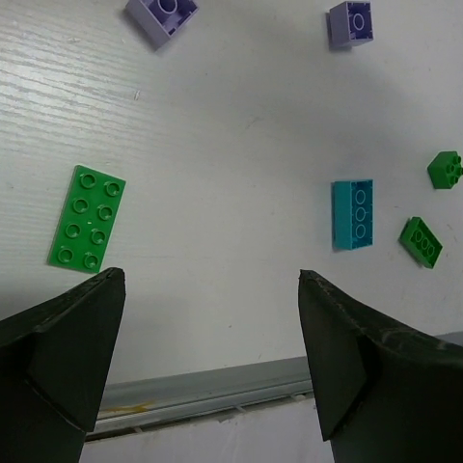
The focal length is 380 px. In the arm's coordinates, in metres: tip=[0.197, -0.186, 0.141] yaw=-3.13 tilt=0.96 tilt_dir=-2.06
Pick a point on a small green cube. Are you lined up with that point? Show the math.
Small green cube: at (446, 171)
Spot straight below the gripper: (109, 245)
Error right in the picture ≈ 0.371 m
Error up in the picture ≈ 0.065 m
Picture right, in the arm's axes = (cos(yaw), sin(yaw)) = (cos(-3.13), sin(-3.13)) = (-1.000, -0.012)
Picture up, in the arm's axes = (-sin(yaw), cos(yaw)) = (0.012, -1.000)
Move = error right × picture right + error up × picture up = 0.371 × (-1.000, -0.012) + 0.065 × (0.012, -1.000) = (-0.370, -0.069) m
New position = tip + move = (0.197, -0.186) + (-0.370, -0.069) = (-0.173, -0.255) m
Length of the move = √((-0.370)² + (-0.069)²) = 0.376 m
Lined up (within 0.02 m)? 0.376 ≥ 0.02, so no
